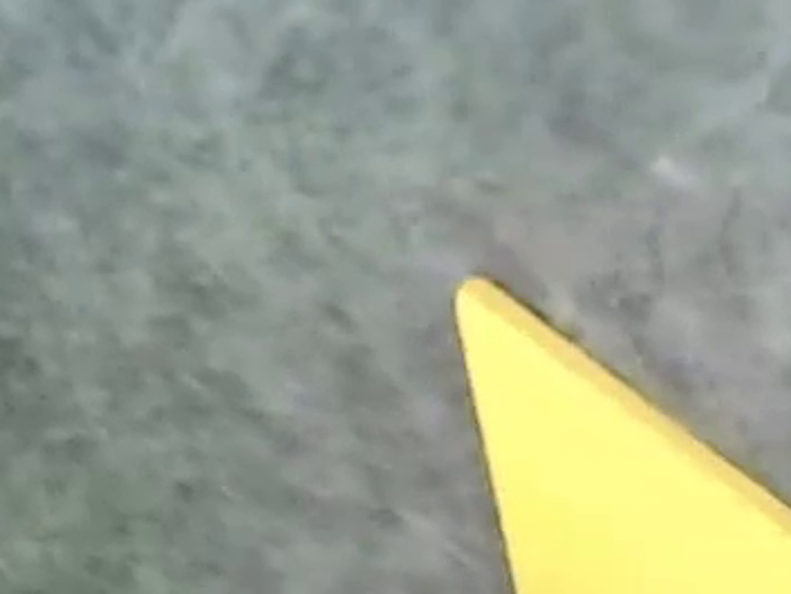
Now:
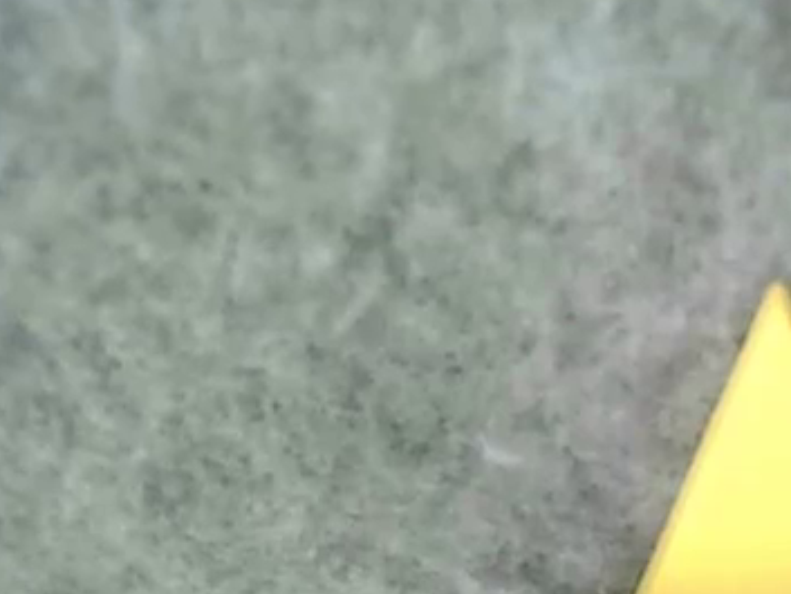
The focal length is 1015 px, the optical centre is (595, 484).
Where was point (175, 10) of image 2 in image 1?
out of view
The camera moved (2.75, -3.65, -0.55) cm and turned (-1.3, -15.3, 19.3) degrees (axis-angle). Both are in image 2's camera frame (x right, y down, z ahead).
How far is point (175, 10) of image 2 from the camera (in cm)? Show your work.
In image 1: out of view, so can't triangulate
Estimated depth ≈ 8.6 cm
